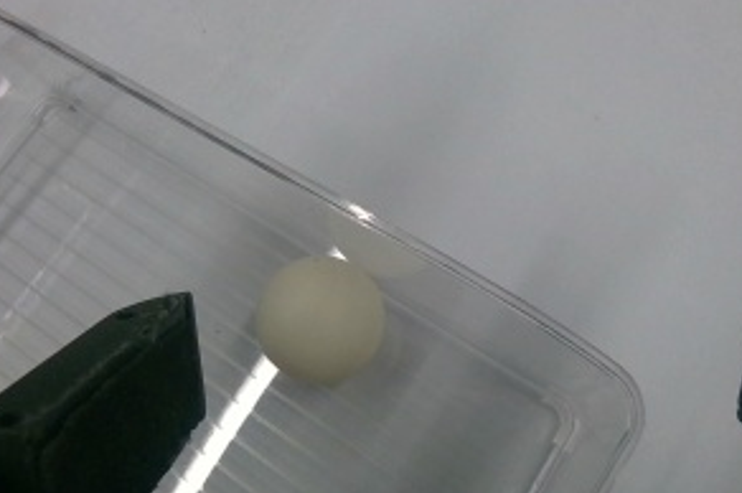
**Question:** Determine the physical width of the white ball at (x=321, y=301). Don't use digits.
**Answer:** four centimetres

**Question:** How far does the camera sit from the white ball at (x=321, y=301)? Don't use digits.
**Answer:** nineteen centimetres

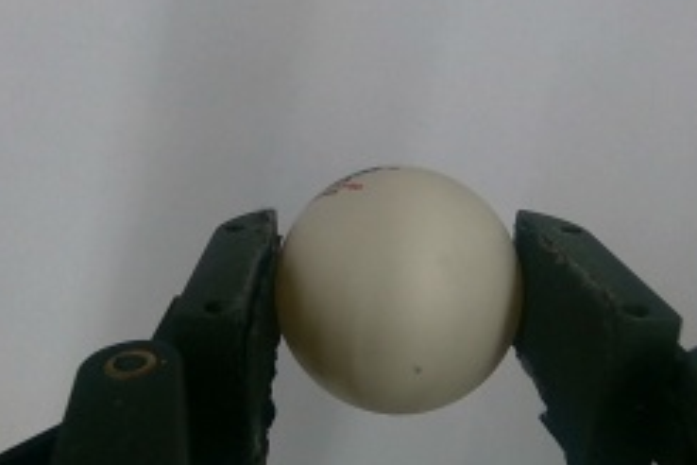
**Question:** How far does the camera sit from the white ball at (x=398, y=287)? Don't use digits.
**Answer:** eight centimetres

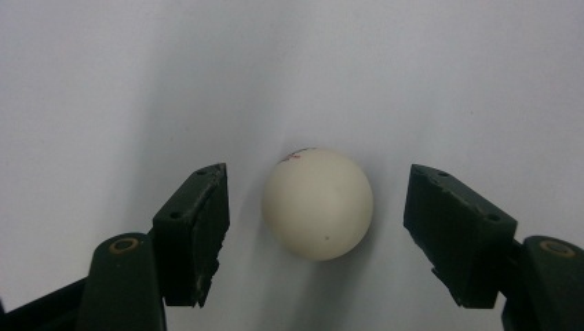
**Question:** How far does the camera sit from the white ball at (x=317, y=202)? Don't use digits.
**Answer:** ten centimetres

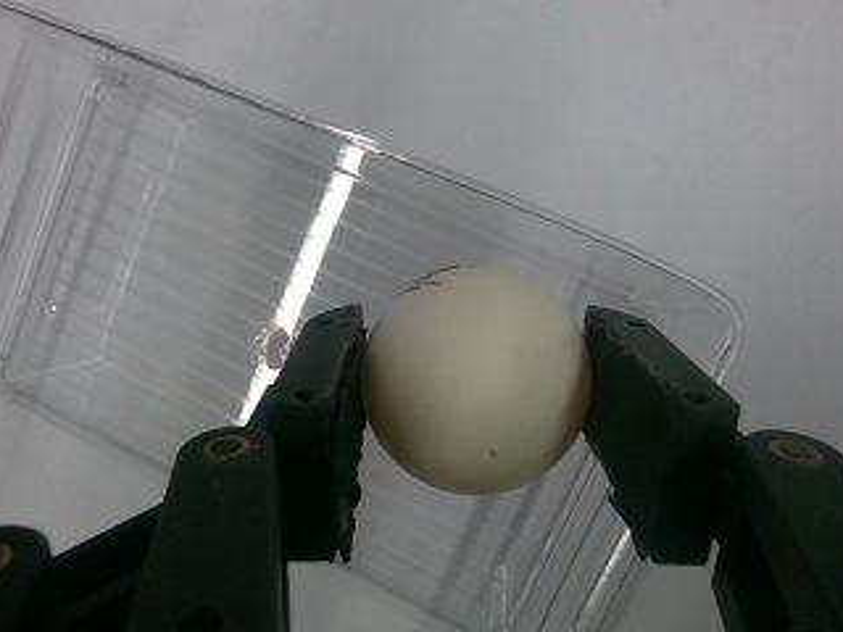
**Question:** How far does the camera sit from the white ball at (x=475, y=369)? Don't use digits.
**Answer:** eight centimetres

